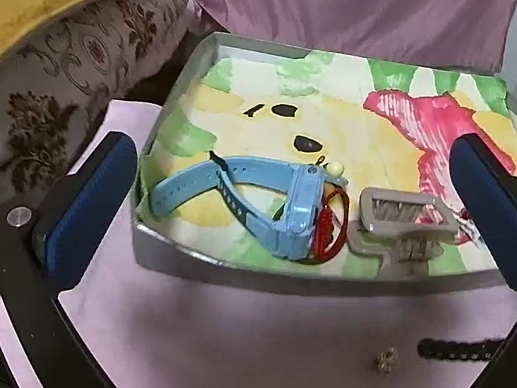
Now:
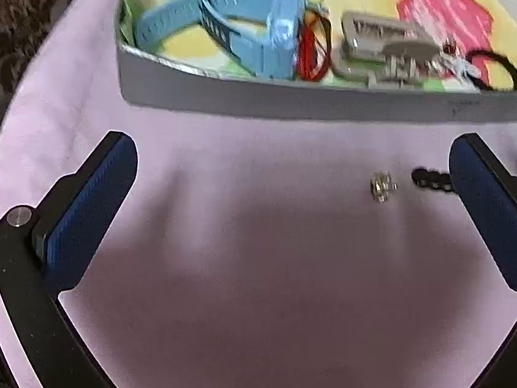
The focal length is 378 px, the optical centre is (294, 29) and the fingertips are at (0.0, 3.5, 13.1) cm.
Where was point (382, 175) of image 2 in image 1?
[388, 352]
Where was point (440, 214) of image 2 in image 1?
[440, 382]
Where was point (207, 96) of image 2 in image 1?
[220, 277]
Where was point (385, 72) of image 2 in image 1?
[400, 252]
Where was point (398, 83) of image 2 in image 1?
[412, 262]
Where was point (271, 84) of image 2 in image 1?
[284, 275]
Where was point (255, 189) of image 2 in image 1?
[262, 361]
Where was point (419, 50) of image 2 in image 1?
[436, 234]
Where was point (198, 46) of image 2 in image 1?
[214, 213]
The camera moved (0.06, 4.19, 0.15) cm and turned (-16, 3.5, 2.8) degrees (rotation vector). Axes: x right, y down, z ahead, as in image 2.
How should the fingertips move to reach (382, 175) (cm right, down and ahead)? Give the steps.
Same point in image 1: (388, 352)
Lens distortion: too large to triangulate
Depth by eye ≈ 17.3 cm
Right of the camera ≈ 4.4 cm
Down from the camera ≈ 7.2 cm
From the fingertips = (right, down, depth) − fingertips = (4.4, 7.2, 17.3) − (0.0, 3.5, 13.1) = (4.4, 3.7, 4.2) cm
If I closed now, would that point be between the fingertips? no
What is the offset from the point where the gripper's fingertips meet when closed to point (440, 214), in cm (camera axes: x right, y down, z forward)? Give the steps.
Same point in image 1: (440, 382)
Lens distortion: too large to triangulate
Depth by eye ≈ 16.1 cm
Right of the camera ≈ 7.2 cm
Down from the camera ≈ 9.2 cm
From the fingertips = (right, down, depth) − fingertips = (7.2, 9.2, 16.1) − (0.0, 3.5, 13.1) = (7.2, 5.7, 3.0) cm
If I closed now, would that point be between the fingertips? no
